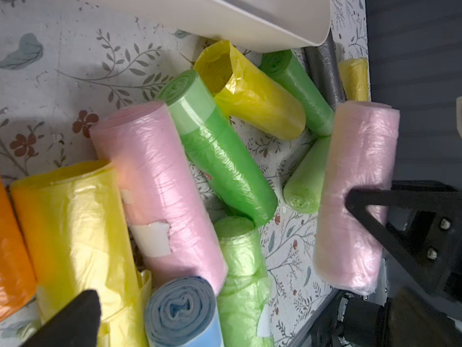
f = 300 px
quick one: does the flowery table cover near (60, 59) move right or left to get to the pink roll near (363, 147)?
right

Does the yellow roll near (69, 210) have to shift right or left so it's in the horizontal middle of the photo?
right

Against the pink roll near (363, 147) as a reference, what is the depth of the yellow roll near (69, 210) relative to the camera? Answer farther or closer.
closer

